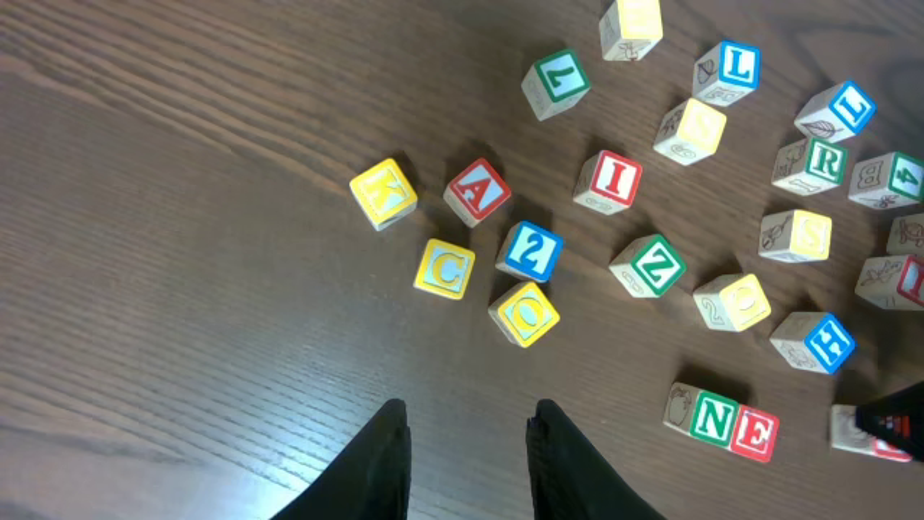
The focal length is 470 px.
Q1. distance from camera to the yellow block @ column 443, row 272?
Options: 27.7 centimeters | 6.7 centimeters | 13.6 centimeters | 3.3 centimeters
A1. 27.7 centimeters

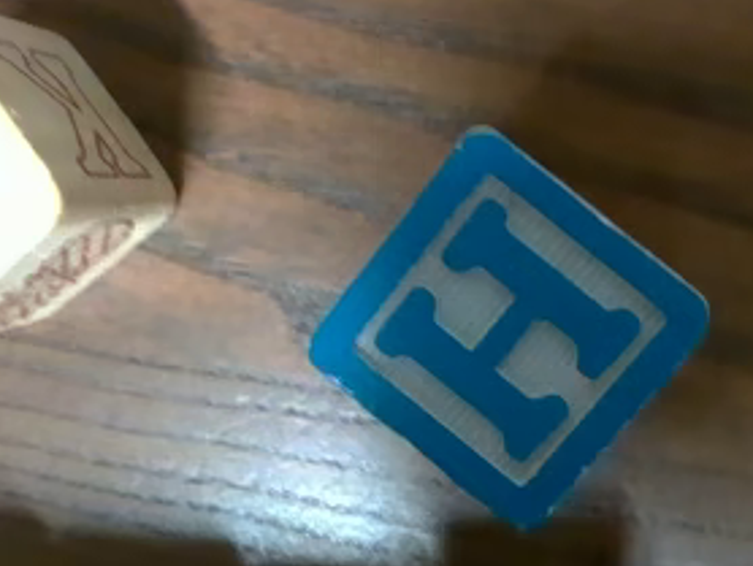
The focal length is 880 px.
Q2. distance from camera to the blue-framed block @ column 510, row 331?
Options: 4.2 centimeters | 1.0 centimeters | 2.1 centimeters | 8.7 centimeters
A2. 8.7 centimeters

